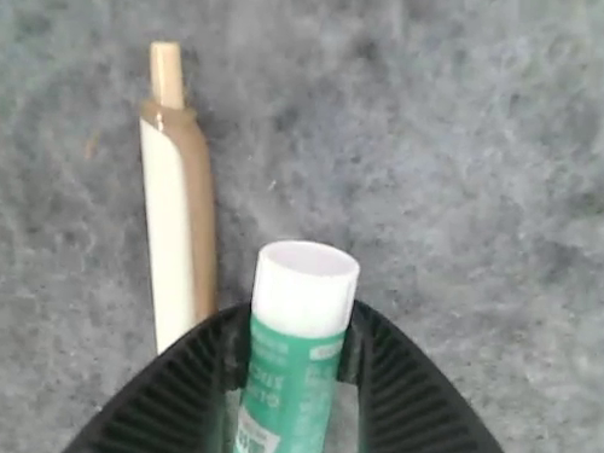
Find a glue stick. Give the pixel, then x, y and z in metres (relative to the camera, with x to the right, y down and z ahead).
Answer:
[292, 408], at (-0.002, 0.039, 0.116)

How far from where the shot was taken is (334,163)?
11.8 cm

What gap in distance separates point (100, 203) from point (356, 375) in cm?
6.7

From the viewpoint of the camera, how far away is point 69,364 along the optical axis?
0.435 ft

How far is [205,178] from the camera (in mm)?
117

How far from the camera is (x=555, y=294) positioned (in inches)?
4.98

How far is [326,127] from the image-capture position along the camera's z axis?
115mm

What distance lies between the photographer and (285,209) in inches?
4.76

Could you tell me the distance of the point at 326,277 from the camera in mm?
107

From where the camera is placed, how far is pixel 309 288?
10.8 centimetres

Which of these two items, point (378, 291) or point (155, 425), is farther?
point (378, 291)

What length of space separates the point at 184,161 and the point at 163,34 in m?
0.03

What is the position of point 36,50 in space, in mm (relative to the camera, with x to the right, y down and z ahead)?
(-53, -35, 111)

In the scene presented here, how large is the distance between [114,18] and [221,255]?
53mm

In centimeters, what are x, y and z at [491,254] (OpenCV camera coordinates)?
(4.4, 0.6, 12.4)

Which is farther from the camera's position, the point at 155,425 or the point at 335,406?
the point at 335,406
